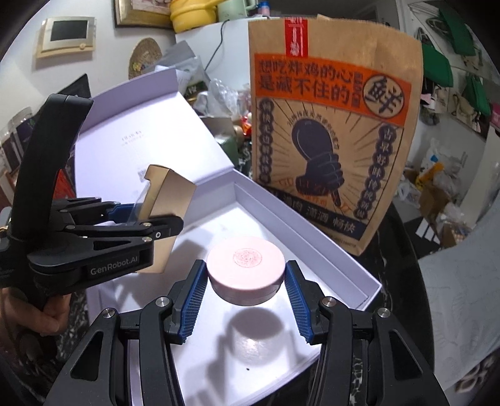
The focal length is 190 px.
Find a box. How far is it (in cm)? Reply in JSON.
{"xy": [238, 354], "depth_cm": 13.6}
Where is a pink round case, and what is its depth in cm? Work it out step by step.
Location: (245, 268)
Endpoints: (207, 271), (283, 271)
Apparent size = 283 - 207 = 76 px
Real size ≈ 4.4 cm
Distance from the camera = focal length · real size / apparent size = 190 · 4.4 / 76 = 11.0 cm
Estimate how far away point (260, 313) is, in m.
0.164
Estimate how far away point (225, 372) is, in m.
0.123
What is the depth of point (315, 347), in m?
0.131
